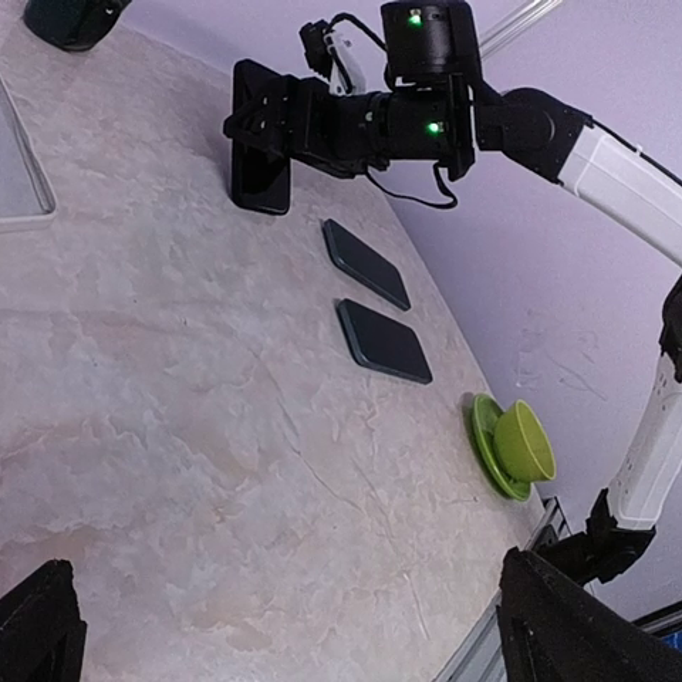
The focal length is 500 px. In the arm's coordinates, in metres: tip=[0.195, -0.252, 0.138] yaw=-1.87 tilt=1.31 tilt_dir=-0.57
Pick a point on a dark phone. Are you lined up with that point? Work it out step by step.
Dark phone: at (260, 176)
Spot straight below the gripper: (58, 634)
Error right in the image: about 0.071 m
Error up in the image: about 0.390 m
Image right, in the arm's axes = (cos(yaw), sin(yaw)) = (cos(-1.87), sin(-1.87)) = (-0.295, -0.956)
Image up, in the arm's axes = (-sin(yaw), cos(yaw)) = (0.956, -0.295)
Move = error right * image right + error up * image up = 0.071 * (-0.295, -0.956) + 0.390 * (0.956, -0.295) = (0.352, -0.183) m
Target = tip + move = (0.195, -0.252) + (0.352, -0.183) = (0.547, -0.435) m
Length of the move = sqrt(0.352^2 + (-0.183)^2) = 0.397 m
Lined up (within 0.02 m)? 0.397 >= 0.02, so no
